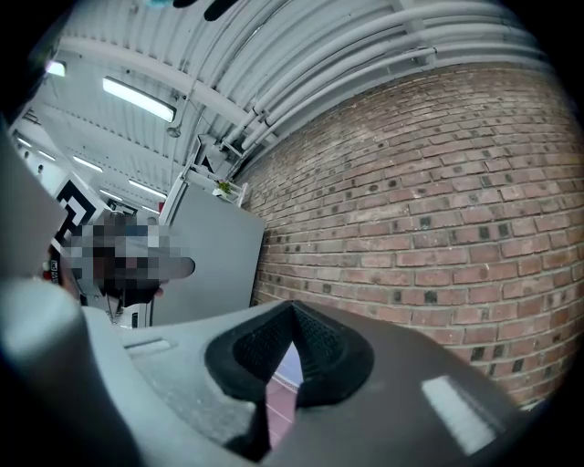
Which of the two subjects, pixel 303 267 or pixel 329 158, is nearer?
pixel 303 267

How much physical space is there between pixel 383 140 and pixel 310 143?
568 mm

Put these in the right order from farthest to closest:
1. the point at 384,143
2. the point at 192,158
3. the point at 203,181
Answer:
1. the point at 203,181
2. the point at 192,158
3. the point at 384,143

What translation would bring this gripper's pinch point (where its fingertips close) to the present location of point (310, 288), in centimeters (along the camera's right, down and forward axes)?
(9.3, 19.3, 47.4)

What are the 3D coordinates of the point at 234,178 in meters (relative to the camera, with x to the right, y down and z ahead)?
(-0.947, -0.909, 2.111)

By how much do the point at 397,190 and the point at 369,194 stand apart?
0.380ft

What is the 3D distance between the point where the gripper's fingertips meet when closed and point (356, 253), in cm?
46.8

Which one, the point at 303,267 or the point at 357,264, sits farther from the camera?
the point at 303,267

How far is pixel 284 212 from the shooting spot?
2.917 feet

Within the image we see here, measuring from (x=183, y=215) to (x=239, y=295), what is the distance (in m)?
0.497

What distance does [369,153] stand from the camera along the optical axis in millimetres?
574

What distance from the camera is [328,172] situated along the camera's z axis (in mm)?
727

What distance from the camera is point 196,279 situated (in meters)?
0.545

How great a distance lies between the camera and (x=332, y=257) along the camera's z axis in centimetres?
55.8

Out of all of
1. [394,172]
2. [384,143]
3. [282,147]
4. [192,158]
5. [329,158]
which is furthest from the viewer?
[282,147]

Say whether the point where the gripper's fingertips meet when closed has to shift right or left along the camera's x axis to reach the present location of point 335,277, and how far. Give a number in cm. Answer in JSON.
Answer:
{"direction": "right", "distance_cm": 18.3}

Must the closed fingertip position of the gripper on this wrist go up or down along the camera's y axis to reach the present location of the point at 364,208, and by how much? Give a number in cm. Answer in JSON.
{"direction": "up", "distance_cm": 15.4}

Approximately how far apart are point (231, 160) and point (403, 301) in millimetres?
2268

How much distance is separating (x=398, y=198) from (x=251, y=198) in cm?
125.4

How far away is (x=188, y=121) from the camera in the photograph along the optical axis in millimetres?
1403

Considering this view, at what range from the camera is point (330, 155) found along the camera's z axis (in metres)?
0.758

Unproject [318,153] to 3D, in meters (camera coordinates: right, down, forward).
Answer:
(0.186, -0.533, 0.843)

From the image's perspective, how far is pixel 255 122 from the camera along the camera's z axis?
1.172 meters

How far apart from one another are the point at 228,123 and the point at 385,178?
81.07 inches

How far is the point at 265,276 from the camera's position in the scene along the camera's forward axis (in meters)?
0.817

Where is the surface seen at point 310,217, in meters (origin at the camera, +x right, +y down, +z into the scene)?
(0.103, -0.081, 0.716)

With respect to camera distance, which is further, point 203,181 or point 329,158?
point 203,181
